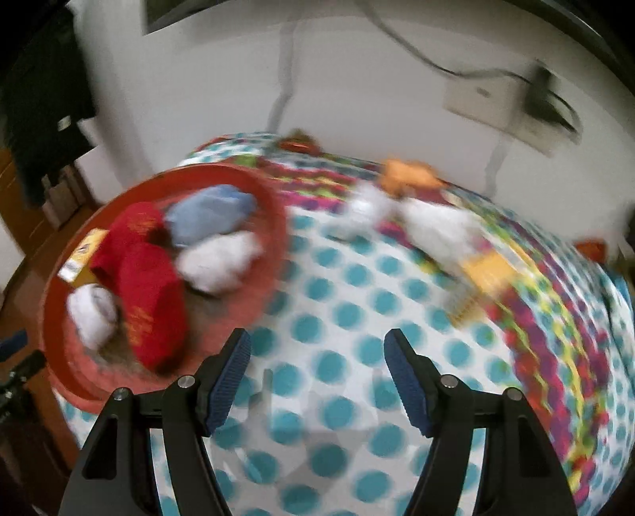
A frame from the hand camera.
How far into the scene is the point at <154, 132>, counting from the camera? Use a full sentence. Answer: From the viewpoint of this photo, the point at <154, 132> is 53cm away.
Which is closer to the camera if you compare the point at <260, 137> and the point at <151, 155>? Use a full sentence. Answer: Of the two, the point at <260, 137> and the point at <151, 155>, the one nearest the camera is the point at <260, 137>.
What's the depth of the point at <263, 188> in this frame? Tell me briefly. Answer: The point at <263, 188> appears at a camera distance of 25cm.
In terms of distance to the camera, which is greater: the point at <197, 251> or the point at <419, 200>? Use a full sentence. Answer: Between the point at <197, 251> and the point at <419, 200>, the greater distance from the camera belongs to the point at <419, 200>.
Could you tell me how far apart the point at <197, 251> and the point at <154, 132> really are? Use a full sentence. Answer: The point at <197, 251> and the point at <154, 132> sit about 65cm from each other.
